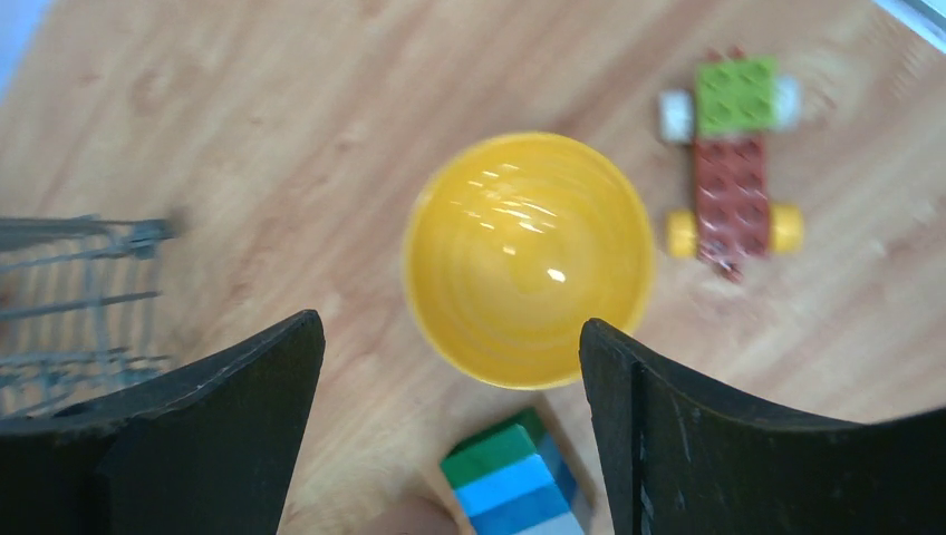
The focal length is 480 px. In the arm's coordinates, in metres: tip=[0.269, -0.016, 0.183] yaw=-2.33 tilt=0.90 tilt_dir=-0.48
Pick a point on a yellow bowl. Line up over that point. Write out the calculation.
Yellow bowl: at (530, 239)
Where the gripper would land: (528, 294)
Gap right in the picture ~ 0.001 m
Gap up in the picture ~ 0.029 m
Picture right, in the arm's axes = (cos(yaw), sin(yaw)) = (cos(-2.33), sin(-2.33)) = (-0.688, -0.725)
Picture up, in the arm's axes = (-sin(yaw), cos(yaw)) = (0.725, -0.688)
Move = gap right * picture right + gap up * picture up = 0.001 * (-0.688, -0.725) + 0.029 * (0.725, -0.688) = (0.020, -0.021) m
Goal = tip + move = (0.269, -0.016) + (0.020, -0.021) = (0.289, -0.037) m
Distance to move = sqrt(0.020**2 + (-0.021)**2) = 0.029 m
Lined up to begin with (within 0.02 m)? 0.029 >= 0.02, so no
